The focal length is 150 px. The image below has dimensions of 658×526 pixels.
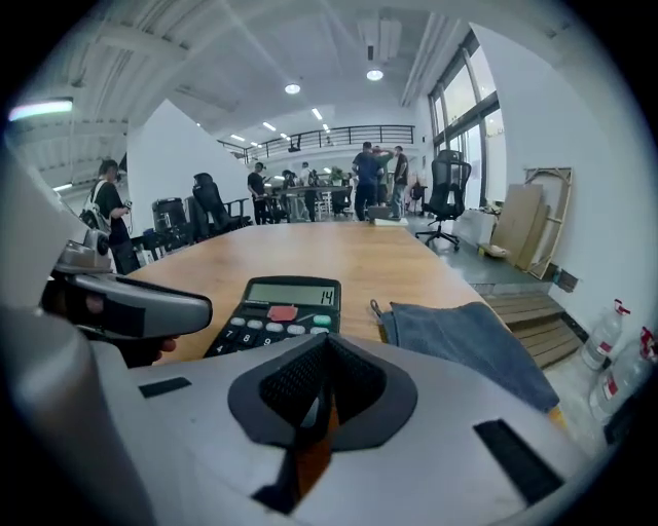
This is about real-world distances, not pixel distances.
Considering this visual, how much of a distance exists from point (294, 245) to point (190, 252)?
0.468 meters

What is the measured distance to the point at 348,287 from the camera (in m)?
0.250

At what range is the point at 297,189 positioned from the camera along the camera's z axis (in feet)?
4.972

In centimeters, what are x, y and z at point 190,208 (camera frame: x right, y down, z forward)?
(-300.2, -113.8, 264.1)

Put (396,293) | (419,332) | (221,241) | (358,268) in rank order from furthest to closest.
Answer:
(221,241)
(358,268)
(396,293)
(419,332)

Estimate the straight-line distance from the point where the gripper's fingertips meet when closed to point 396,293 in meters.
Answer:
0.161

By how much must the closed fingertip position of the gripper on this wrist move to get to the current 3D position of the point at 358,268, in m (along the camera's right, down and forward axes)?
(0.068, -0.035, 0.205)

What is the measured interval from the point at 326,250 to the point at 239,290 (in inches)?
10.00

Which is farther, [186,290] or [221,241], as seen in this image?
[221,241]

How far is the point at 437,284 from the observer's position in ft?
0.769

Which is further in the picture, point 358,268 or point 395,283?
point 358,268

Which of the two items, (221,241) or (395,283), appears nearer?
(395,283)

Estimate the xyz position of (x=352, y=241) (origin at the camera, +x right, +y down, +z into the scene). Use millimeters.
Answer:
(78, -59, 498)

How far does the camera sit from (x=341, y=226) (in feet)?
2.522

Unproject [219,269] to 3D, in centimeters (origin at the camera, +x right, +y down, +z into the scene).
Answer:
(-27.3, 2.4, 34.4)

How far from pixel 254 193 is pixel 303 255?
3704 mm

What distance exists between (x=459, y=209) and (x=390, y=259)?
1958 millimetres

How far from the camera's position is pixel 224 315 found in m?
0.188

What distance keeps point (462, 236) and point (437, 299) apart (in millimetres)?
2794

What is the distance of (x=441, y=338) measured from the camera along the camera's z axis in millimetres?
124

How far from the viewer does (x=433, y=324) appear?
140mm

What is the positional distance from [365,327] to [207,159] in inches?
193.48

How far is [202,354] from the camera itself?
0.125 m

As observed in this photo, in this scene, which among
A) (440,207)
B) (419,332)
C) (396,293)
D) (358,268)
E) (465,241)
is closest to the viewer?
(419,332)

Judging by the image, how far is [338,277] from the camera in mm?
280

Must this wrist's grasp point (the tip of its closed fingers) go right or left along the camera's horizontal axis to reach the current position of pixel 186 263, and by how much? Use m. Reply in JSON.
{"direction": "left", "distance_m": 0.456}
